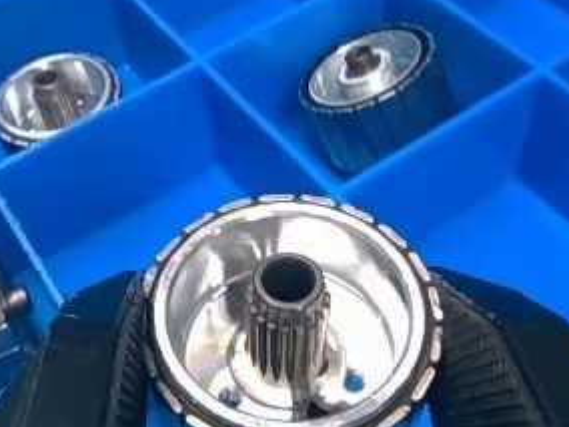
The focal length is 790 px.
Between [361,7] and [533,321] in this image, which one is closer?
[533,321]

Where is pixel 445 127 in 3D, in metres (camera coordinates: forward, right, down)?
(0.154, 0.030, -0.016)

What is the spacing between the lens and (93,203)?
0.554 feet

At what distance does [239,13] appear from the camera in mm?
214

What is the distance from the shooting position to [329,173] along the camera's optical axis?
187mm

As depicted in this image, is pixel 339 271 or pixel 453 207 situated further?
pixel 453 207

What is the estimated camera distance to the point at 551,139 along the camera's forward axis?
0.167m

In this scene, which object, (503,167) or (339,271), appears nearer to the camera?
(339,271)

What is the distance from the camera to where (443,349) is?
0.303 ft

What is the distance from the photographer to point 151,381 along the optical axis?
88 mm

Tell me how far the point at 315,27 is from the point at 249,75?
0.061 ft

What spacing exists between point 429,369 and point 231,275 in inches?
1.02

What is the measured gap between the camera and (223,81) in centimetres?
16.2

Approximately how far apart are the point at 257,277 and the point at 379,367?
0.017 meters

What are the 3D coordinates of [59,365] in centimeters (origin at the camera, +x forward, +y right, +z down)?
(7.4, -2.2, 1.5)

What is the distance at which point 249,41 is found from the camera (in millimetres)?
170

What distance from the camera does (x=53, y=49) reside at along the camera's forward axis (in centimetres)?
18.7

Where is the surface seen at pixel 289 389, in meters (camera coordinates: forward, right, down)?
(0.089, 0.000, 0.020)

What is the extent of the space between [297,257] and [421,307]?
0.051ft

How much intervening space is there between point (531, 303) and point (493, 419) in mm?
15

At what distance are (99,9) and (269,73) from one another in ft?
0.152
